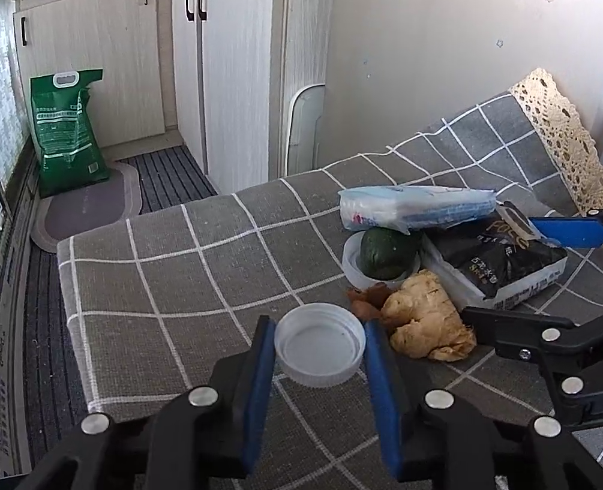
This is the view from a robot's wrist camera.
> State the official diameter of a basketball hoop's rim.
18 inches (about 45 cm)
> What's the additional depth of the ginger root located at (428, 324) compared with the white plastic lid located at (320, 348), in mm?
~22 mm
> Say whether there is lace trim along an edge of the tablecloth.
Yes, there is beige lace trim at the right end of the tablecloth.
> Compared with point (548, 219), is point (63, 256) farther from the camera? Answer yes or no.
No
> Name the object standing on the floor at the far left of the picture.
It is a green plastic bag with a handle at the top.
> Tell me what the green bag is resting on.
A grey floor mat
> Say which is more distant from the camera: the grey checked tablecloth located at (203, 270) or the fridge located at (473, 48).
The fridge
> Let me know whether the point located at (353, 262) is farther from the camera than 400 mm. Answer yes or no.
No
